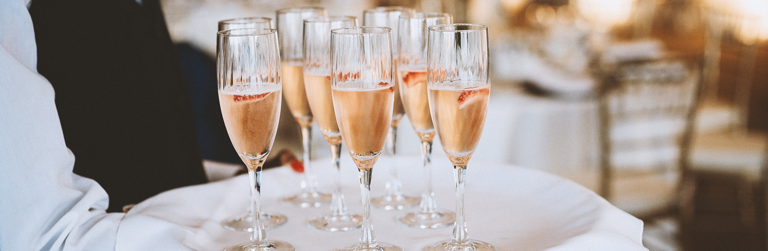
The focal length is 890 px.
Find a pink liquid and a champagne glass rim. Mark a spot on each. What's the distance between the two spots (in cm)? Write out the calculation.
Pink liquid: pixel (364, 119), depth ≈ 79.6 cm
Champagne glass rim: pixel (247, 32), depth ≈ 85.4 cm
Gap in the image plane ≈ 14.2 cm
Depth gap = 85.4 - 79.6 = 5.8 cm
Total distance = sqrt(gap in the image plane^2 + depth gap^2) = sqrt(14.2^2 + 5.8^2) = 15.3 cm
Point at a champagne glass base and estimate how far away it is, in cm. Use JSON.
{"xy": [249, 223], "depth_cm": 91.6}
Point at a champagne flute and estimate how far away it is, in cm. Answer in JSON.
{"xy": [420, 107], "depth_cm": 90.1}
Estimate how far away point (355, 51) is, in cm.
77.7
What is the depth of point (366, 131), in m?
0.802
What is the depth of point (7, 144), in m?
0.781
